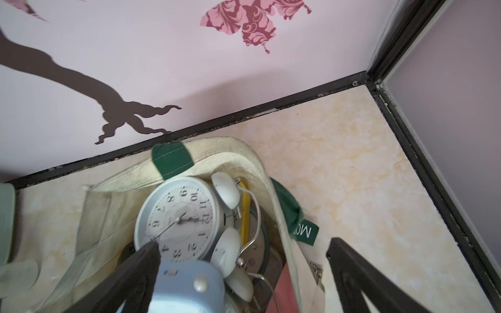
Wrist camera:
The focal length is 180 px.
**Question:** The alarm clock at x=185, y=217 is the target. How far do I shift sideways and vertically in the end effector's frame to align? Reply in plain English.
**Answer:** Move the gripper 73 mm left and 76 mm down.

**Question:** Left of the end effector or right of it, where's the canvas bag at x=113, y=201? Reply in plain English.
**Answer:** Pretty sure it's left.

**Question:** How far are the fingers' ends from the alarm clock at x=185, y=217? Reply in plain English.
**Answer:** Distance is 142 mm.

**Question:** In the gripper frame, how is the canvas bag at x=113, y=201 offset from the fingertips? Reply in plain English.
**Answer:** Measured from the fingertips in the gripper frame, the canvas bag at x=113, y=201 lies 158 mm left, 57 mm down and 99 mm forward.

